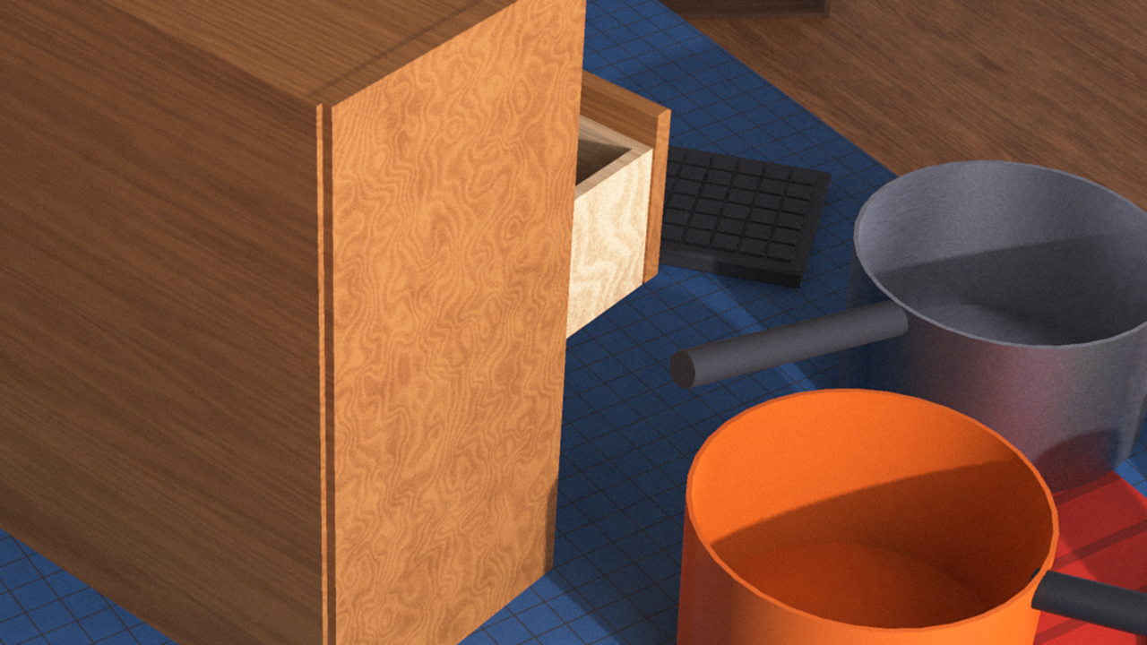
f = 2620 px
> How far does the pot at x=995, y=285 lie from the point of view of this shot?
1.73 m
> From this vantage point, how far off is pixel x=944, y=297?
1.74 m
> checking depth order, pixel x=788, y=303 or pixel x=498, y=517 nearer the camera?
pixel x=498, y=517
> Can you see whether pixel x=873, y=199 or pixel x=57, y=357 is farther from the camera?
pixel x=873, y=199
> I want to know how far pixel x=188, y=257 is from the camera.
1.28 m
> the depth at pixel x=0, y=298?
1.41 m
